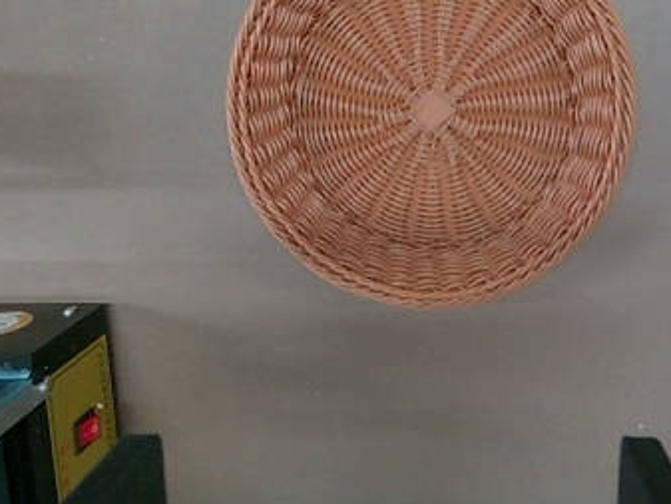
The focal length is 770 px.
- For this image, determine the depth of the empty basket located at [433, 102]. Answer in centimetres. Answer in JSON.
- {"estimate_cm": 58.1}
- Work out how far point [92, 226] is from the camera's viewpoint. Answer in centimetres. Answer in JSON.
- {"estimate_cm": 67.1}
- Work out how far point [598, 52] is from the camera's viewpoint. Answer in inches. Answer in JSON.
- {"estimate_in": 20.7}
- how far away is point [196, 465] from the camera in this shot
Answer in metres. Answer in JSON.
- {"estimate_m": 0.711}
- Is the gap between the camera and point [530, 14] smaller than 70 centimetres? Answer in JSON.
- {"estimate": true}
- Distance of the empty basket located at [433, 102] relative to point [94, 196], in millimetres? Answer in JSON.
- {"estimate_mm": 289}
